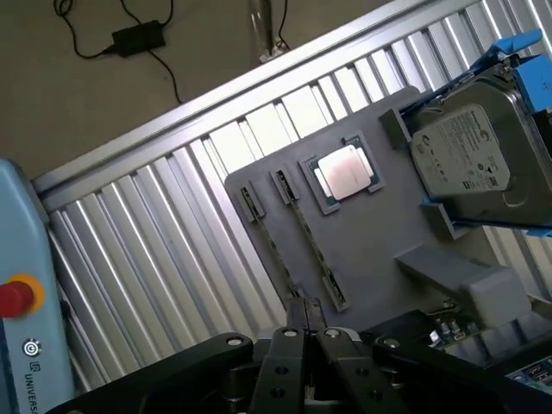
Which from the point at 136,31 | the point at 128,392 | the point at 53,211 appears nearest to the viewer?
the point at 128,392

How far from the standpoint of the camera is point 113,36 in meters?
1.149

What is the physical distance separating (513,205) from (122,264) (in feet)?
1.103

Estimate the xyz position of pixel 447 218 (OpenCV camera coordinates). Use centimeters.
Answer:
(14.8, 0.7, 29.0)

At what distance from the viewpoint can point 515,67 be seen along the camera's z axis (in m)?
0.172

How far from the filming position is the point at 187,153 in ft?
1.102

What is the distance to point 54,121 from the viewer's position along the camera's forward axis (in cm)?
119.0

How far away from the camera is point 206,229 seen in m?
0.340

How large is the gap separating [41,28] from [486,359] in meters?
1.548

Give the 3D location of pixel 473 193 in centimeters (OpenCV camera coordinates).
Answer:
(14.9, -1.3, 25.3)

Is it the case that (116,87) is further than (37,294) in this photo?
Yes

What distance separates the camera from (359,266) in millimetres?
330

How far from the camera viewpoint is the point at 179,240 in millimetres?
339

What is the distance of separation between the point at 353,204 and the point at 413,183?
6.2cm

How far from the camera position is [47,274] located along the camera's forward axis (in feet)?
0.976

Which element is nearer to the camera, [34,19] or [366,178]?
[366,178]

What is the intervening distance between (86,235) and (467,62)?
417mm

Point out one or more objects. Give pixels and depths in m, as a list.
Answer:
- ram [308,237]: 0.326 m
- slatted tabletop [172,234]: 0.339 m
- gray holder [379,250]: 0.330 m
